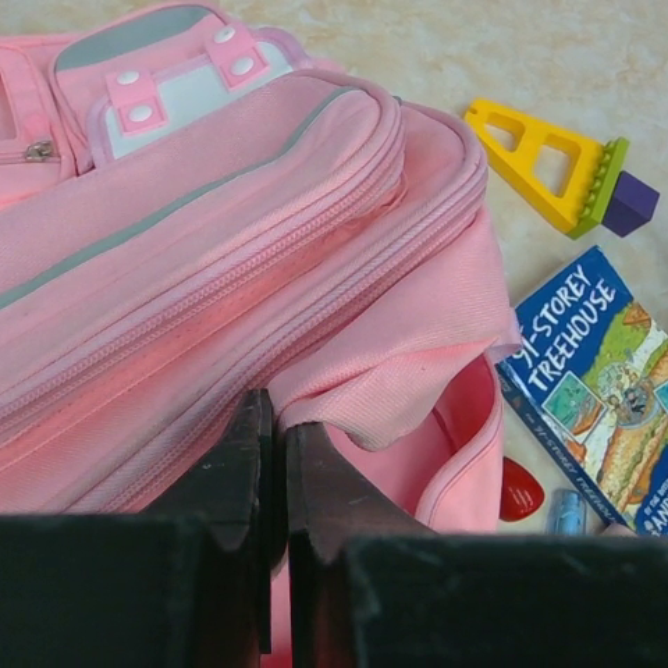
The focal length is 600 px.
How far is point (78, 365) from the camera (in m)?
0.153
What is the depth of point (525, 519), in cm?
41.2
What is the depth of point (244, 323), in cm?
15.4
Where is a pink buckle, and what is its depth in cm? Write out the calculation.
Position in the image: (132, 91)
Endpoints: (113, 108), (156, 91)
Apparent size = √((156 − 113)² + (108 − 91)²) = 46 px
Actual size ≈ 2.3 cm
Depth = focal length × actual size ÷ apparent size = 600 × 2.3 ÷ 46 = 30.0 cm
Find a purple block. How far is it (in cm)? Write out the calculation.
Position in the image: (636, 198)
Endpoints: (621, 236), (640, 181)
Apparent size = √((640 − 621)² + (236 − 181)²) = 58 px
Actual size ≈ 4.7 cm
Depth = focal length × actual size ÷ apparent size = 600 × 4.7 ÷ 58 = 48.6 cm
